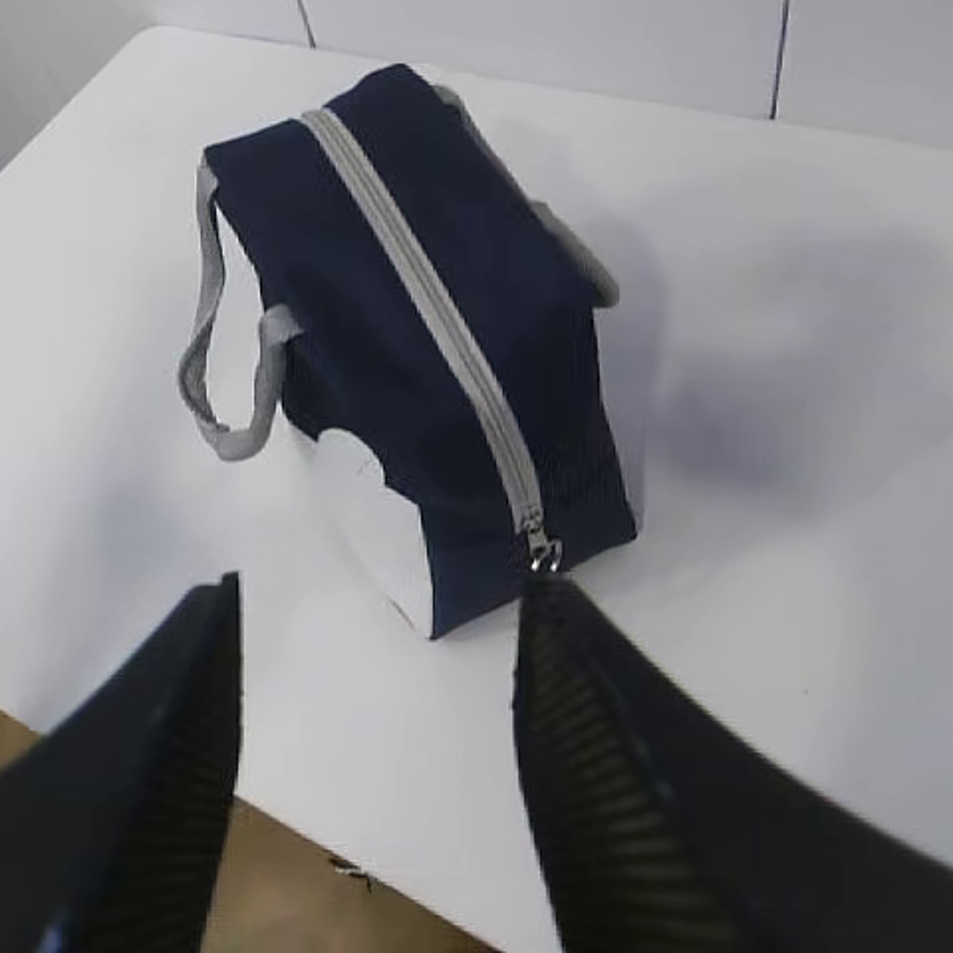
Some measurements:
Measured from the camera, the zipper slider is 47 cm away.
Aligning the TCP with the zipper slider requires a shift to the right.
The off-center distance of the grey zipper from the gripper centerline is 3 cm right.
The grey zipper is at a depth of 40 cm.
